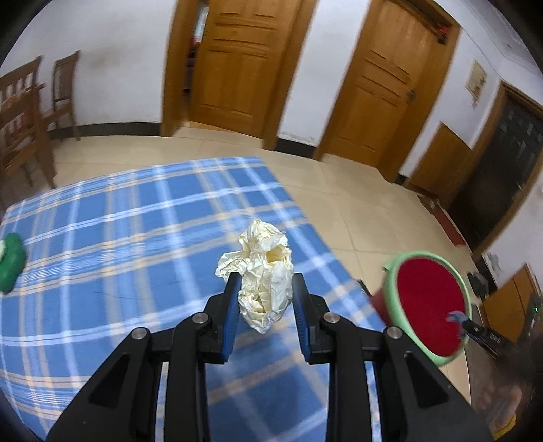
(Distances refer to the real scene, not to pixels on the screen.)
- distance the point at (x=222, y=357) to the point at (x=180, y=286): 0.15 m.
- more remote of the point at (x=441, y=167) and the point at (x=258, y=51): The point at (x=441, y=167).
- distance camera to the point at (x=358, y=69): 1.30 m.
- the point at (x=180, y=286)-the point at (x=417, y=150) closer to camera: The point at (x=180, y=286).
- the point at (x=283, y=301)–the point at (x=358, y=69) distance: 1.97 m.
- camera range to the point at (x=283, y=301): 0.11 m.
